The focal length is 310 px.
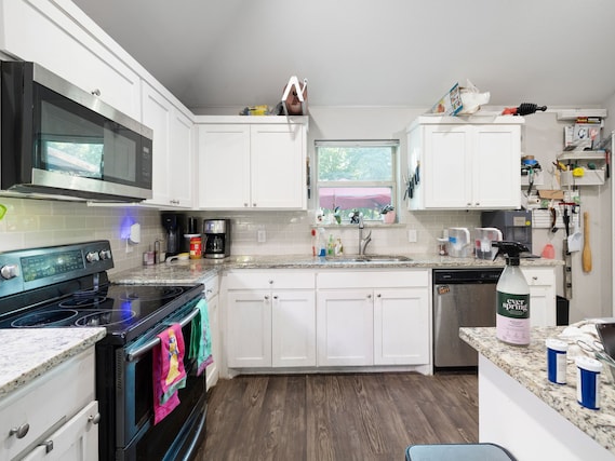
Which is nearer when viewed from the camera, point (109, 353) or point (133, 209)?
point (109, 353)

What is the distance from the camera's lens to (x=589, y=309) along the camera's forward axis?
3.23 meters

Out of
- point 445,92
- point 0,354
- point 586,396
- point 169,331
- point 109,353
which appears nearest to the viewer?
point 586,396

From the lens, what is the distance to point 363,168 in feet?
10.8

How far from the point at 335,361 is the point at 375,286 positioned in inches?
27.0

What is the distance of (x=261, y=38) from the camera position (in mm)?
2565

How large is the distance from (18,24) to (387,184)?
2857mm

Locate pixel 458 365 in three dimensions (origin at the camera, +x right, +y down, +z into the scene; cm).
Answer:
(125, 111, 257)

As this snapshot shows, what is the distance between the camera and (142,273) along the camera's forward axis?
2.16 meters

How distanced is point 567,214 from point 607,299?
0.97 metres

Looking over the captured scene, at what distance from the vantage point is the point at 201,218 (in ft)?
10.5

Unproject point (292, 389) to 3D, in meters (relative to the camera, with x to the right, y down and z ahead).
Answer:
(-0.11, 1.20, 2.37)

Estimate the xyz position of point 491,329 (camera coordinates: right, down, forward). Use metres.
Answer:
(0.57, 0.31, 0.97)

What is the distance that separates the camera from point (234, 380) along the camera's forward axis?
2531 millimetres

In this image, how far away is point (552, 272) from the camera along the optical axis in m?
2.58

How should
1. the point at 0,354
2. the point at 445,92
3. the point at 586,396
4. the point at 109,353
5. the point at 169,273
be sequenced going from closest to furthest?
1. the point at 586,396
2. the point at 0,354
3. the point at 109,353
4. the point at 169,273
5. the point at 445,92

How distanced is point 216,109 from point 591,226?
4054mm

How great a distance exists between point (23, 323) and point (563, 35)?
4.04m

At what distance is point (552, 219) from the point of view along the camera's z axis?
3165mm

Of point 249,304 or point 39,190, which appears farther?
point 249,304

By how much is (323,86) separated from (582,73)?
244 cm

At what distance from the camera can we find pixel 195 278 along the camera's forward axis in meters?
2.00

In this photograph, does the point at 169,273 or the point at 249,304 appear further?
the point at 249,304
